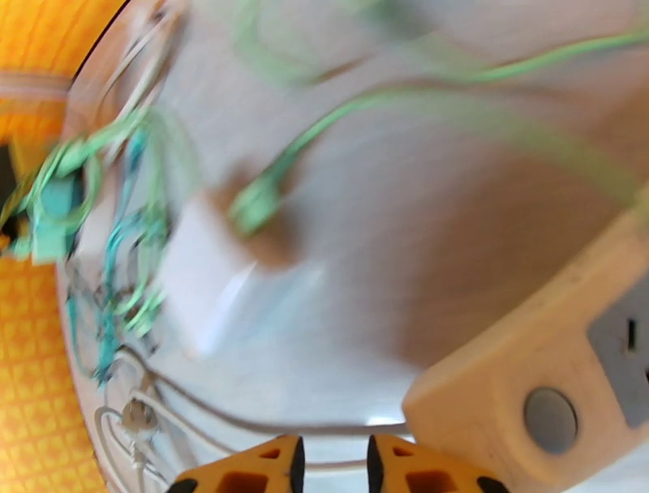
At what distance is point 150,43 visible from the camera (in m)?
0.205

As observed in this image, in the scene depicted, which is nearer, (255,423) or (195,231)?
(195,231)

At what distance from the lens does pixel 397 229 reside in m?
0.110

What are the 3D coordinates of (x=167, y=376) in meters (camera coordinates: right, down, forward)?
(-0.115, 0.075, 0.202)

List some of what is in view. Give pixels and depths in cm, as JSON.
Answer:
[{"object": "cream power strip", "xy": [552, 349], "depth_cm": 5.7}]

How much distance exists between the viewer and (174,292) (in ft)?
0.462

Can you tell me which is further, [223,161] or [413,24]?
[223,161]

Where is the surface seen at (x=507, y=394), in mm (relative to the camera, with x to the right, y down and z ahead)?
(36, 27, 62)

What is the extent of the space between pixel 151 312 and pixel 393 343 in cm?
17.1

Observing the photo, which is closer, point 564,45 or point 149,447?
point 564,45

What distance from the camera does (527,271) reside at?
89 millimetres

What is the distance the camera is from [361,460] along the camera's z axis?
4.88 inches

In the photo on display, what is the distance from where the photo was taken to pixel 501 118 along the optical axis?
0.088 m

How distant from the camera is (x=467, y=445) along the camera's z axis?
2.66 inches

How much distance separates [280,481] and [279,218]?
99mm

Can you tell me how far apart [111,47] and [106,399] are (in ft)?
1.404

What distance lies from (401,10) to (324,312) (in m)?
0.121

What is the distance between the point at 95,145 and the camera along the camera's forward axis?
0.180 m
